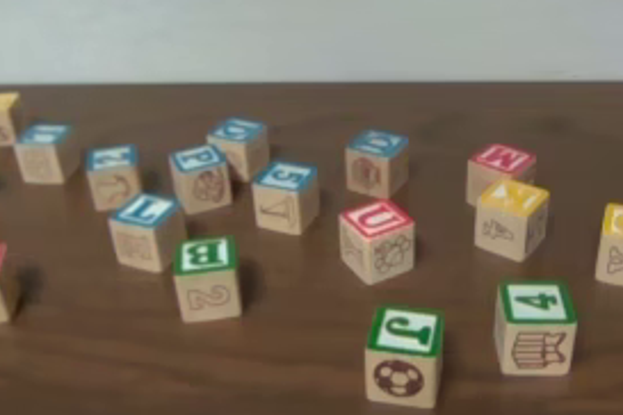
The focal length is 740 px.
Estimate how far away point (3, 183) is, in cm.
50.6
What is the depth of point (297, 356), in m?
0.350
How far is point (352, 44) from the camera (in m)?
0.615
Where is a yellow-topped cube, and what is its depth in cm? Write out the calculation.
Pixel: (510, 226)
Edge pixels: (501, 253), (521, 183)
Span in pixels = √((521 - 501)² + (253 - 183)²) = 73 px
Actual span ≈ 4.0 cm
Distance from the camera = focal length × actual span / span in pixels = 740 × 4.0 / 73 = 40.5 cm
